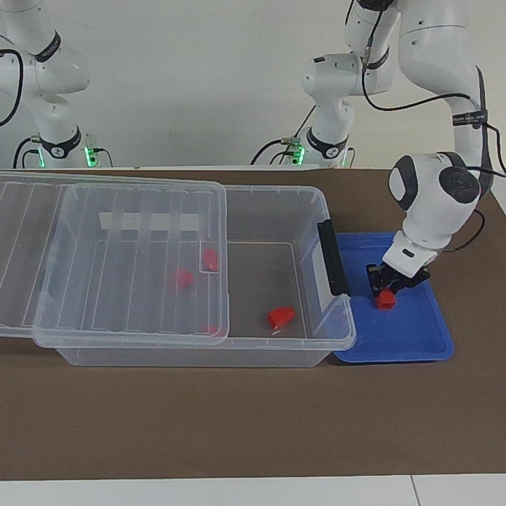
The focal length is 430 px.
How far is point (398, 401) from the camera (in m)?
0.870
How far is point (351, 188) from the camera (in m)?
1.209
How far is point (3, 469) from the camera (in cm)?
78.6
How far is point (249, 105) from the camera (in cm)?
181.8
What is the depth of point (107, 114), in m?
1.824
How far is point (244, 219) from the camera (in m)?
1.142
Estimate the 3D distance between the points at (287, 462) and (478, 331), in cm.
53.9
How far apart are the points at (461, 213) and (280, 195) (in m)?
0.533
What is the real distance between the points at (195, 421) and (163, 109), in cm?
134.8
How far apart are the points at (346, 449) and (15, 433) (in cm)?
63.2
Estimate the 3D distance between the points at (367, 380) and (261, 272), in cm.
33.1
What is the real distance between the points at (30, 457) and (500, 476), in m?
0.871
